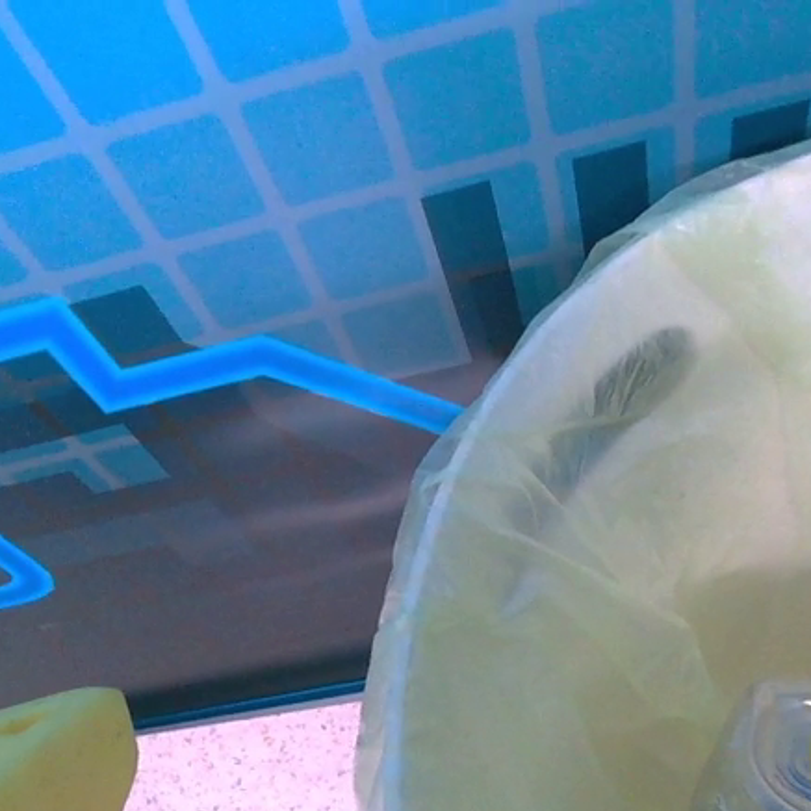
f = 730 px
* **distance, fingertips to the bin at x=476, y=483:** 5.6cm
